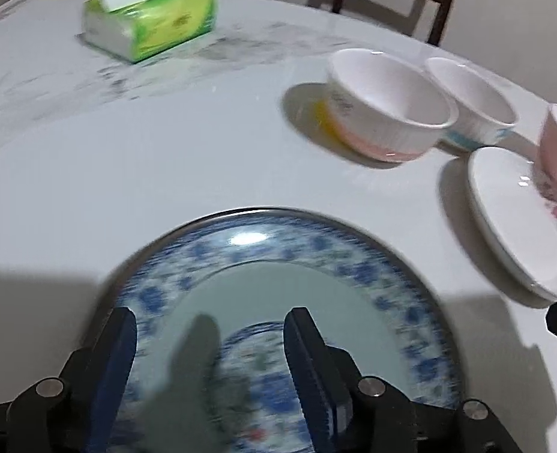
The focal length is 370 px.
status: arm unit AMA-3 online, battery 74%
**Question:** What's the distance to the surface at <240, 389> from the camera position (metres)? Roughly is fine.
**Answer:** 0.17 m or so.

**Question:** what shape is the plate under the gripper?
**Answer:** round

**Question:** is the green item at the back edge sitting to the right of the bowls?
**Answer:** No, the green item is to the left of the bowls, near the top left.

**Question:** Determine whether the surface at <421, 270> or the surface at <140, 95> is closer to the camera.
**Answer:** The surface at <421, 270> is closer.

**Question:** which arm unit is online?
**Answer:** The arm unit online is AMA-3.

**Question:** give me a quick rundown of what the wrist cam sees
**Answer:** A big plate with a blue floral pattern sits in front, with the dark gripper fingers over it. Small pale bowls and a white dish are at the upper right, and a green and white item is at the top left. Everything is on a light-coloured table.

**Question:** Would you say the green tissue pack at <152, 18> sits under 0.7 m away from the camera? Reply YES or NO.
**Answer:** YES

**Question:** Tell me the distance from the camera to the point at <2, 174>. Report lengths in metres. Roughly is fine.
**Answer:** About 0.22 m.

